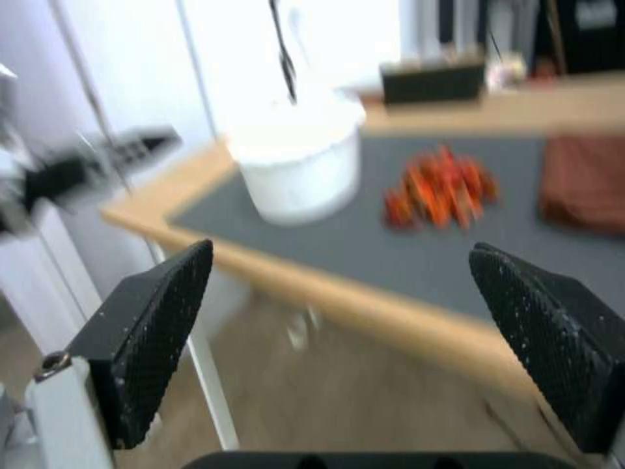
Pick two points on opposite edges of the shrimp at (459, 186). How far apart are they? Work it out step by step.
Actual span ≈ 14.5 cm
Opposite edges: (393, 188), (497, 186)
Span in pixels = sqrt((497 - 393)^2 + (188 - 186)^2) = 104 px
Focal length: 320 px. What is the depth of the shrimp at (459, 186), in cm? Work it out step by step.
Depth = focal length * actual span / span in pixels = 320 * 14.5 / 104 = 44.6 cm
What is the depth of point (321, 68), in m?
1.007
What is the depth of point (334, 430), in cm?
106.1
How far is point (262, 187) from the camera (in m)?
0.491
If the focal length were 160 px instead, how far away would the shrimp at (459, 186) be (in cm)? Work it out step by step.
Depth = focal length * actual span / span in pixels = 160 * 14.5 / 104 = 22.3 cm
